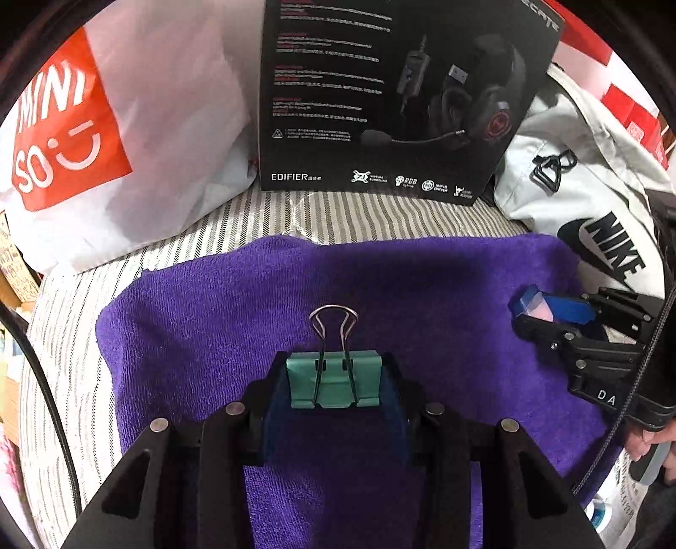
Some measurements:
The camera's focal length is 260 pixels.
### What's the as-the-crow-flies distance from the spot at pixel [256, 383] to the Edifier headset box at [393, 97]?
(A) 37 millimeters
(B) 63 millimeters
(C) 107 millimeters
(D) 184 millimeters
D

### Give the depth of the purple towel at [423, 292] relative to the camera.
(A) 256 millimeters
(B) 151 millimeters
B

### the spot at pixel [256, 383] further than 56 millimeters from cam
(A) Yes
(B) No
A

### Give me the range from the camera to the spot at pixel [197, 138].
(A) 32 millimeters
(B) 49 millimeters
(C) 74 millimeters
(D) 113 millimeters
D

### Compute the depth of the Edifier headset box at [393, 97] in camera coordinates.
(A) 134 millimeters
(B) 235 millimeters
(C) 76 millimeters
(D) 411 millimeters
A

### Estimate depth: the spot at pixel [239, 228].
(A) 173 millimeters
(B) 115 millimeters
A

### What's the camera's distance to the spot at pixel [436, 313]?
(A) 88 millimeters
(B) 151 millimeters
B

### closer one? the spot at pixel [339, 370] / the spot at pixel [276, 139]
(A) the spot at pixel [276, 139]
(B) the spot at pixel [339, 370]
B

